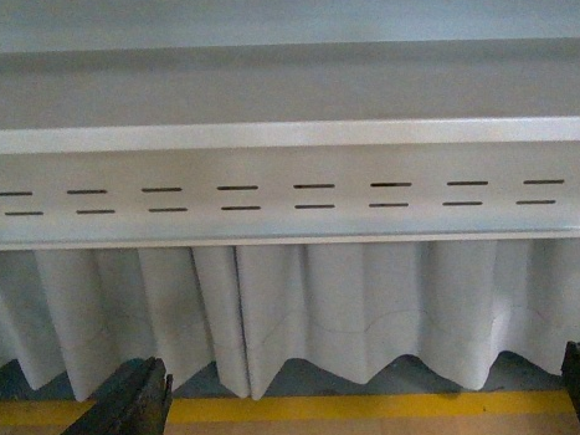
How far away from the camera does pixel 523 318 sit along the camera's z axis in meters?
0.74

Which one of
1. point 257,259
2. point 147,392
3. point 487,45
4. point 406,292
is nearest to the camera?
point 147,392

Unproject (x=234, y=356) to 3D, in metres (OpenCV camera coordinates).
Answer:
(-0.080, 0.199, 0.702)

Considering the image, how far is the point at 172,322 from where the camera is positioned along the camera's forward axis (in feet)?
2.39

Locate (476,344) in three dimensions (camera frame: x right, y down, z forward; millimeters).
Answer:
(270, 184, 696)

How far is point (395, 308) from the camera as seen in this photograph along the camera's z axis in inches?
30.40

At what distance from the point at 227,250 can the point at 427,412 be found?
43.0cm

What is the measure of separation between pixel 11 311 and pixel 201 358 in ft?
0.95

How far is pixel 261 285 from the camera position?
67.2cm

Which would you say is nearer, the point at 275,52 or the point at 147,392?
the point at 147,392

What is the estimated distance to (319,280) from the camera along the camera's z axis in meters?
0.69

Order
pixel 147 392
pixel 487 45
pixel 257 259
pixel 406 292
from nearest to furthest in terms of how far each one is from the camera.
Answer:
pixel 147 392 → pixel 487 45 → pixel 257 259 → pixel 406 292

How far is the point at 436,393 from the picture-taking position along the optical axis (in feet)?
2.68

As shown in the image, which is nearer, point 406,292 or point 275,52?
point 275,52

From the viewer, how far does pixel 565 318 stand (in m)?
0.71

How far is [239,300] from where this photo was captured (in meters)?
0.69

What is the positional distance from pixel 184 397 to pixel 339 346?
31.5 centimetres

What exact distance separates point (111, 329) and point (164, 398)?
72.5cm

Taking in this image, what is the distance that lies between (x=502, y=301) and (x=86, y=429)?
77.9 centimetres

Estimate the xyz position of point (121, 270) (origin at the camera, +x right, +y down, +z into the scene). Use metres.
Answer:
(-0.256, 0.081, 0.754)

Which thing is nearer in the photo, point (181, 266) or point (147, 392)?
point (147, 392)

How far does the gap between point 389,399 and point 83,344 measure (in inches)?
19.36

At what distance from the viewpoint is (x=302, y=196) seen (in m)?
0.58
